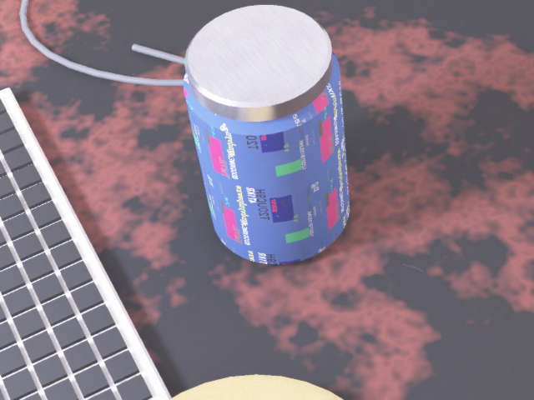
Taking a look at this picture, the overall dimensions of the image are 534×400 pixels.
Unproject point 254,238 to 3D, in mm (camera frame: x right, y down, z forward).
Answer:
(-7, 24, 702)

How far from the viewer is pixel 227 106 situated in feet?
2.033

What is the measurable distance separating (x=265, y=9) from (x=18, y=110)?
24.0 centimetres

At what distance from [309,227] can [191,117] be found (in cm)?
10.3

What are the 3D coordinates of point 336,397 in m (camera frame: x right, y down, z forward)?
(0.039, 0.109, 0.637)

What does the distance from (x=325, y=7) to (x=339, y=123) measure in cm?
23.6

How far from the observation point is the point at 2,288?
714 mm

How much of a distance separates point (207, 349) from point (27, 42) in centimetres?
32.2

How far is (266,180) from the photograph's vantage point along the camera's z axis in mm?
656

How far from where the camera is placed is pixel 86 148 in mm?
807

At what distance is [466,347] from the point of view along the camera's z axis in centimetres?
67.3

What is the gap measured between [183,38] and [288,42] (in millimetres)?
241

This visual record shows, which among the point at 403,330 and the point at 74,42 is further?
the point at 74,42

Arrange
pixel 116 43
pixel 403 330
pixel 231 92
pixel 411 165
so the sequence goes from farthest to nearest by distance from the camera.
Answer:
1. pixel 116 43
2. pixel 411 165
3. pixel 403 330
4. pixel 231 92

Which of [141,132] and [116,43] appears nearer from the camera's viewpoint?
[141,132]

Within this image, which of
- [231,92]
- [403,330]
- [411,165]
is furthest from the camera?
[411,165]

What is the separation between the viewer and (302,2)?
2.892ft

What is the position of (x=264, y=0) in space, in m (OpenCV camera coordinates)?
(-0.002, -0.154, 0.888)

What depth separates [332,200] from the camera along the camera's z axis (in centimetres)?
69.6

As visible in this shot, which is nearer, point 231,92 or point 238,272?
point 231,92

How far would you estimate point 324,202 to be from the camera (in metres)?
0.690

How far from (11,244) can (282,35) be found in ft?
0.758

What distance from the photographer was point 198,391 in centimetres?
64.9
